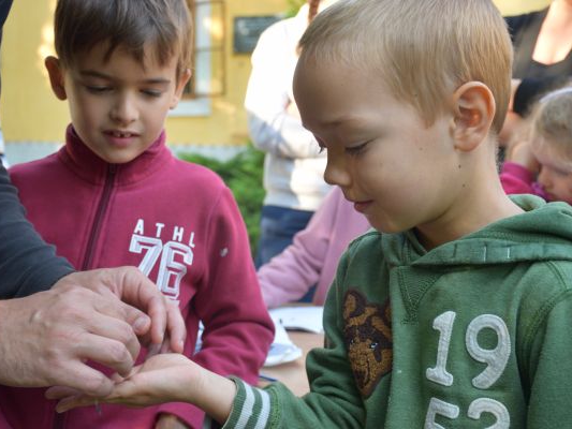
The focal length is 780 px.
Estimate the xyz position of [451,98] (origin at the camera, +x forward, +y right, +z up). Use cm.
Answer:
(127, 27, 19)

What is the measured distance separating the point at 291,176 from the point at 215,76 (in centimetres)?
603

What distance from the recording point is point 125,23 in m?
1.77

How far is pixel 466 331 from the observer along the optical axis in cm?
125

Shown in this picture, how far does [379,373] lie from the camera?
1.36 meters

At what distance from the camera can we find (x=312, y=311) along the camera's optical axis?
9.51 ft

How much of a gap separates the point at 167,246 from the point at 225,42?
774 cm

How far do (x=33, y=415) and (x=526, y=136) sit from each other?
6.42 feet

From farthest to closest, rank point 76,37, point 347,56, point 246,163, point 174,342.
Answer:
point 246,163 → point 76,37 → point 174,342 → point 347,56

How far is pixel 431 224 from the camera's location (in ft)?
4.51

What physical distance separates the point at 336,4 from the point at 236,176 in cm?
731

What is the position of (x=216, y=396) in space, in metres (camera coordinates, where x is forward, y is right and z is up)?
(1.37, -0.12, -0.32)

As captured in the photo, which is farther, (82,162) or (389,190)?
(82,162)

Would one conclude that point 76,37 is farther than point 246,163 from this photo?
No

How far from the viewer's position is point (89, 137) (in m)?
1.85

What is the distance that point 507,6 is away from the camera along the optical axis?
5.05m

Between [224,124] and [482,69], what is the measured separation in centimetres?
823

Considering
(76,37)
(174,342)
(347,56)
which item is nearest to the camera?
(347,56)

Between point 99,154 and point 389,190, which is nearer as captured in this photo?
point 389,190

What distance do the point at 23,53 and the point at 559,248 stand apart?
9420 mm

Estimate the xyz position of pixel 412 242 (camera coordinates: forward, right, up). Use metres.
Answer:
(1.40, 0.23, -0.05)

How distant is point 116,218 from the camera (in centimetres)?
185

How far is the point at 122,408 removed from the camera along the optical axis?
1.74 m
